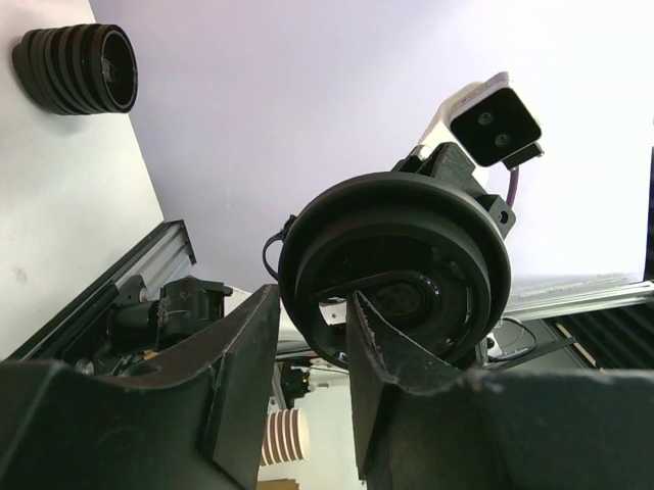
Using depth, how far is pixel column 580, row 49 from pixel column 218, row 266? Tell me briefly. -> Somewhere around 75.7 cm.
I want to know how far pixel column 580, row 49 is from the camera. Tell me briefly. -> Close to 65.8 cm.
Depth difference? pixel column 218, row 266 vs. pixel column 400, row 169. Answer in a sentence. -> The gap is 58.0 cm.
Where along the depth axis is pixel column 230, row 191, counting from the camera? Answer in a sentence. -> That's 75.6 cm.
What depth does the camera see pixel column 142, row 305 at? Answer in a sentence. -> Pixel column 142, row 305 sits about 49.8 cm away.
Next, the distance between pixel column 37, row 317 and pixel column 486, row 218. Answer in a sentence. -> I get 43.5 cm.
Which is the far one, pixel column 37, row 317 or pixel column 486, row 218? Answer in a sentence. -> Pixel column 37, row 317 is the farther one.
Find the distance between pixel column 230, row 191 and pixel column 142, row 305. Tell me briefly. -> ~31.8 cm
